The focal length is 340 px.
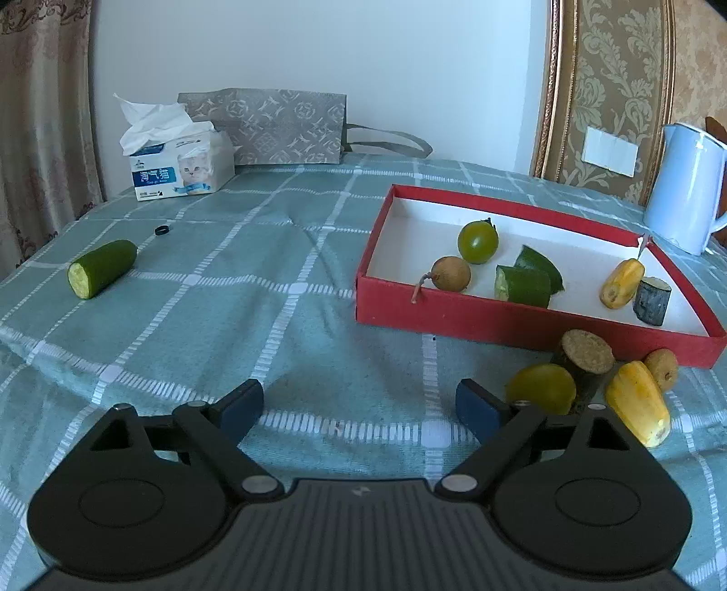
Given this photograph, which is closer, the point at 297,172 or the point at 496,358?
the point at 496,358

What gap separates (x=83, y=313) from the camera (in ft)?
0.65

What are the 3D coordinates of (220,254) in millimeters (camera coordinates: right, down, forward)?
(-121, -42, 274)

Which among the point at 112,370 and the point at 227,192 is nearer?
the point at 112,370

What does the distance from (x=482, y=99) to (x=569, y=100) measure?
0.21m

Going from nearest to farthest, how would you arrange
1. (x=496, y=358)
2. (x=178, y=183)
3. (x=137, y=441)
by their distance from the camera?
(x=137, y=441) < (x=496, y=358) < (x=178, y=183)

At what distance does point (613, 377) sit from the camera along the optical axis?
17.0 centimetres

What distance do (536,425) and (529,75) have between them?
85.3 cm

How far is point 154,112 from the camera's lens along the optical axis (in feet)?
1.11

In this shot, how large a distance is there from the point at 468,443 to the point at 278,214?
292mm

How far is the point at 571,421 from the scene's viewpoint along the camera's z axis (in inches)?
3.32

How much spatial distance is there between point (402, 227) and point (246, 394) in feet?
0.80

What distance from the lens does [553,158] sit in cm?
64.0

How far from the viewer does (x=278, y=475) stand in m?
0.12

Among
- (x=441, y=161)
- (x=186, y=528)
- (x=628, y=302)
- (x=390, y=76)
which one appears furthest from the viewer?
(x=390, y=76)

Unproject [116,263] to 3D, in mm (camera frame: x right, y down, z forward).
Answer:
(-205, -33, 231)

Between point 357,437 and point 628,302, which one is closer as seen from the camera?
point 357,437

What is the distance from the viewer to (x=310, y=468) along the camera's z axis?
129mm

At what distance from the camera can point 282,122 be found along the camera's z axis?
473 millimetres

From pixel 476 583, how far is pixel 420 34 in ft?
2.84

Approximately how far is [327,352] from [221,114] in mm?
466

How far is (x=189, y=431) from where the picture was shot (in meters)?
0.08

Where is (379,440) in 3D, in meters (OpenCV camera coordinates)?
(0.008, 0.061, 0.143)
